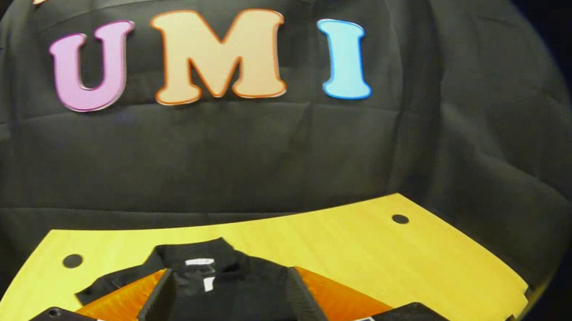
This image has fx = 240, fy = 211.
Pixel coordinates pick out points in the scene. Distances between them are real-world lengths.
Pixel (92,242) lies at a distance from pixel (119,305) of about 45 centimetres.
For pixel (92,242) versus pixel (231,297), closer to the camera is pixel (231,297).
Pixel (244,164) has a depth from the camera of 60 centimetres.
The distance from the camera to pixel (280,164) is 62 centimetres.
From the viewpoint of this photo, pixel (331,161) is 65 centimetres away.
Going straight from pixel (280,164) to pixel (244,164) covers 9 centimetres.
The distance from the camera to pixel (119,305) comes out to 7 centimetres.
